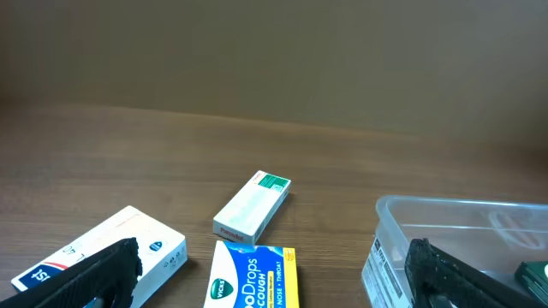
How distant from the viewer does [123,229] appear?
25.8cm

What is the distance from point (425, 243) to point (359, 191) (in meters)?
0.36

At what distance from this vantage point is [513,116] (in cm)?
65.0

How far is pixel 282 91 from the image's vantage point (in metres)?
0.59

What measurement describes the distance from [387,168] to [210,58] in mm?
397

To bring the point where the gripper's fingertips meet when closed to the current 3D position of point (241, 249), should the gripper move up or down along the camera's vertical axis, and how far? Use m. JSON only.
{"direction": "down", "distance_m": 0.058}

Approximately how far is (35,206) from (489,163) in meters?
0.78

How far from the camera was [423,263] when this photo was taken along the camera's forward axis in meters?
0.08

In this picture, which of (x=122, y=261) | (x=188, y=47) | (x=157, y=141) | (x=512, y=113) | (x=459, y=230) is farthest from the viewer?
(x=512, y=113)

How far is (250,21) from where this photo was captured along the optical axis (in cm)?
51.4

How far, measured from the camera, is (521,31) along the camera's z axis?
1.800 feet

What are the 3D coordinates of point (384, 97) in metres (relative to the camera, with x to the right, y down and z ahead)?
(0.241, -0.126, 0.606)

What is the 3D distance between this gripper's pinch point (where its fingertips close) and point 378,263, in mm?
185

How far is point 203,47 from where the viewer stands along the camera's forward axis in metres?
0.53

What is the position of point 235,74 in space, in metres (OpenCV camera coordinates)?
(-0.080, -0.163, 0.563)

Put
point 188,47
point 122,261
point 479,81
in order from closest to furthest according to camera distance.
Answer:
point 122,261 → point 188,47 → point 479,81

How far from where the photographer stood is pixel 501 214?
0.883ft

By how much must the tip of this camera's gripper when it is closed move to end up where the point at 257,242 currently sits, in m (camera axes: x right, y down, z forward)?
(-0.019, 0.066, 0.218)

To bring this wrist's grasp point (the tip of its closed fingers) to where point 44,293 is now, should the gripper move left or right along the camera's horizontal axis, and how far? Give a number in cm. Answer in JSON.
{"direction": "left", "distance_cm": 4.9}

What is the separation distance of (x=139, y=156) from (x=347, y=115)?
43.0cm

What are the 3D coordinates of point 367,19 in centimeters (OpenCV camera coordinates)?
(17.6, -25.6, 52.2)

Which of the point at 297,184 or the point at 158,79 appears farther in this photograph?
the point at 158,79

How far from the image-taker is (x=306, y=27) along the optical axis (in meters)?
0.52

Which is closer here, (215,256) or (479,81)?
(215,256)

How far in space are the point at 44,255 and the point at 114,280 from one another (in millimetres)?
262

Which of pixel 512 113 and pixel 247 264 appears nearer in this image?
pixel 247 264

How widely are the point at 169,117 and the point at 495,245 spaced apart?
1.827 ft
